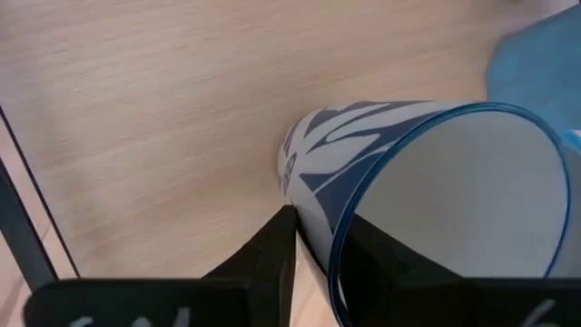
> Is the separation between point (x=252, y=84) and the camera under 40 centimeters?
yes
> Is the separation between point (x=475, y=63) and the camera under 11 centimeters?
no
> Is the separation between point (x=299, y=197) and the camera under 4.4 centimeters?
no
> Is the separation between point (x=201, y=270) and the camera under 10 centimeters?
no
